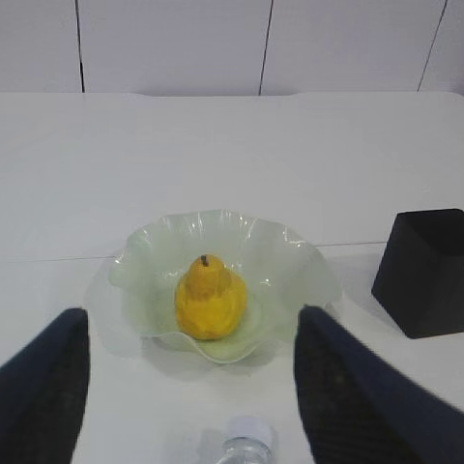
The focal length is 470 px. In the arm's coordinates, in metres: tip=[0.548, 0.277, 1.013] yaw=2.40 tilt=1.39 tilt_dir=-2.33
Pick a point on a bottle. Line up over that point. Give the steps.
Bottle: at (247, 444)
Spot straight below the gripper: below the image
Error right in the image ≈ 0.059 m
Error up in the image ≈ 0.110 m
Image right, in the arm's axes = (cos(yaw), sin(yaw)) = (cos(2.40), sin(2.40)) = (-0.737, 0.675)
Image up, in the arm's axes = (-sin(yaw), cos(yaw)) = (-0.675, -0.737)
Move = error right * image right + error up * image up = 0.059 * (-0.737, 0.675) + 0.110 * (-0.675, -0.737) = (-0.118, -0.041) m
New position = tip + move = (0.548, 0.277) + (-0.118, -0.041) = (0.430, 0.236) m
Length of the move = sqrt((-0.118)^2 + (-0.041)^2) = 0.125 m
Already lined up (within 0.02 m)? 0.125 >= 0.02, so no
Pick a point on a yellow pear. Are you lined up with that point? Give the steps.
Yellow pear: at (212, 294)
Spot straight below the gripper: below the image
Error right in the image ≈ 0.038 m
Error up in the image ≈ 0.235 m
Image right, in the arm's axes = (cos(yaw), sin(yaw)) = (cos(2.40), sin(2.40)) = (-0.737, 0.675)
Image up, in the arm's axes = (-sin(yaw), cos(yaw)) = (-0.675, -0.737)
Move = error right * image right + error up * image up = 0.038 * (-0.737, 0.675) + 0.235 * (-0.675, -0.737) = (-0.187, -0.148) m
New position = tip + move = (0.548, 0.277) + (-0.187, -0.148) = (0.361, 0.129) m
Length of the move = sqrt((-0.187)^2 + (-0.148)^2) = 0.238 m
Lined up (within 0.02 m)? 0.238 >= 0.02, so no
